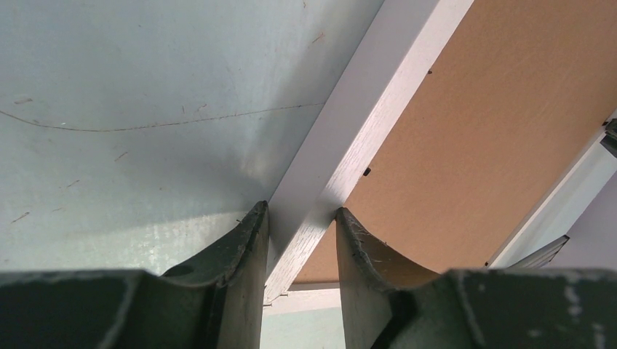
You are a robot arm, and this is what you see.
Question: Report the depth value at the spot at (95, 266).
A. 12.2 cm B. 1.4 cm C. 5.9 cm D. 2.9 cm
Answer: A.

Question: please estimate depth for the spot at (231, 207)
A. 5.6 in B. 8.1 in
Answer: A.

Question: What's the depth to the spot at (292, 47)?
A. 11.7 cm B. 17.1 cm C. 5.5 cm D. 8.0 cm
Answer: A.

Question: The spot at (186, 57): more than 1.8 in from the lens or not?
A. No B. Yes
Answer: B.

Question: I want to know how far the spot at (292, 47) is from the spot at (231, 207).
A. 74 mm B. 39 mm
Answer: A.

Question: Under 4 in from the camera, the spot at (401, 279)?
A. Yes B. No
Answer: A.

